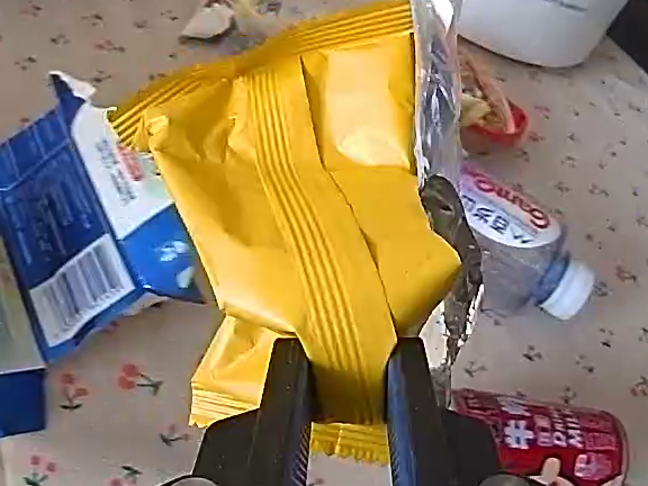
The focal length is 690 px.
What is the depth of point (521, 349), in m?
0.352
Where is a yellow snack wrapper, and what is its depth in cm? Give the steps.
Position in the image: (312, 191)
Opposite edges: (255, 48), (366, 462)
Size in the image = sqrt((366 - 255)^2 + (462 - 48)^2) = 429 px
Physical size: about 8.6 cm
Distance from the camera = focal length * physical size / size in the image = 690 * 8.6 / 429 = 13.8 cm
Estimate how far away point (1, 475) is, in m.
0.213
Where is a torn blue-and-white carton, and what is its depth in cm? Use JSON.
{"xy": [36, 214], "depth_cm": 28.8}
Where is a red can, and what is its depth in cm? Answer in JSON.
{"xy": [542, 439], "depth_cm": 25.5}
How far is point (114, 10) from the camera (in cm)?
42.8
